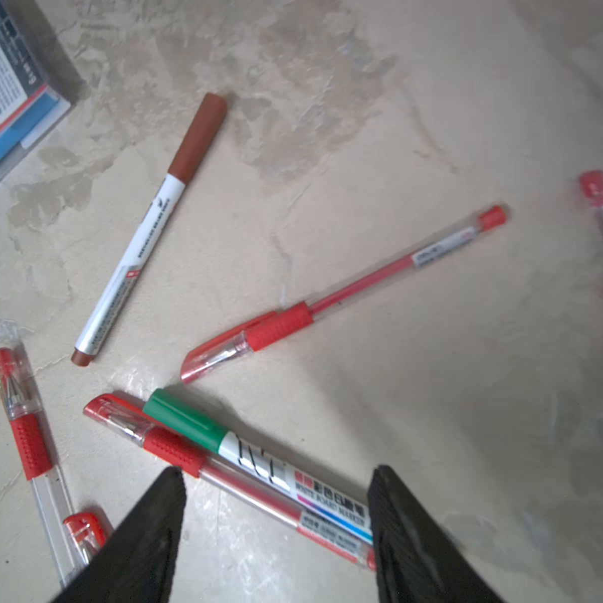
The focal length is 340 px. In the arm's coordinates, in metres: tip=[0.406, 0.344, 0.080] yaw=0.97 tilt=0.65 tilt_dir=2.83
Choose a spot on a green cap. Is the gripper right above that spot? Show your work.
Green cap: at (167, 409)
Spot straight below the gripper: (306, 442)
Offset right in the image ≈ -0.061 m
Offset up in the image ≈ 0.013 m
Image right, in the arm's axes = (cos(yaw), sin(yaw)) = (cos(0.97), sin(0.97)) = (0.565, 0.825)
Image up, in the arm's axes = (-sin(yaw), cos(yaw)) = (-0.825, 0.565)
Move = offset right × image right + offset up × image up = -0.061 × (0.565, 0.825) + 0.013 × (-0.825, 0.565) = (-0.045, -0.043) m
Goal = tip + move = (0.406, 0.344) + (-0.045, -0.043) = (0.361, 0.301) m
Distance to move = √((-0.045)² + (-0.043)²) = 0.062 m
Lined up (within 0.02 m)? 0.062 ≥ 0.02, so no
